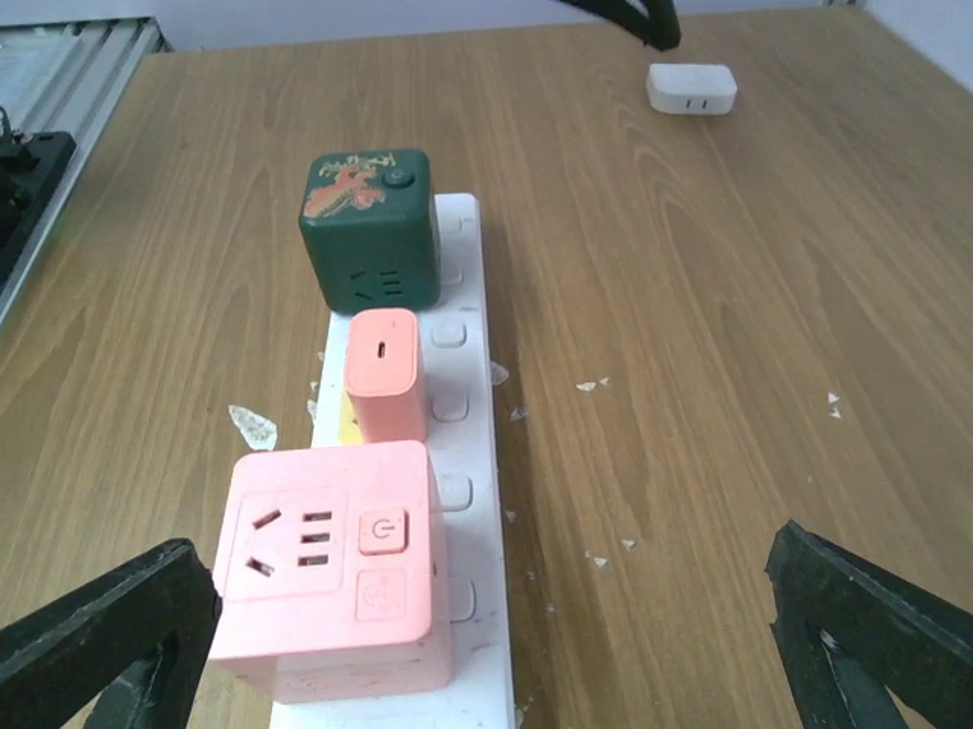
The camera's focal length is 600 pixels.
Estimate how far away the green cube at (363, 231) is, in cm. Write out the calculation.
True span ≈ 5.8 cm
Endpoints: (304, 236), (437, 227)
Span in pixels = √((437 - 304)² + (236 - 227)²) = 133 px
Distance = focal length × true span / span in pixels = 600 × 5.8 / 133 = 26.2 cm
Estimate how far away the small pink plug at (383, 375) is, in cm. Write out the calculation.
True span ≈ 2.8 cm
Endpoints: (343, 379), (419, 373)
Span in pixels = √((419 - 343)² + (379 - 373)²) = 76 px
Distance = focal length × true span / span in pixels = 600 × 2.8 / 76 = 22.1 cm
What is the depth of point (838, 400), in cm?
29.6
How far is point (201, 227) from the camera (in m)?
0.388
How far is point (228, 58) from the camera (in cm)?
54.0
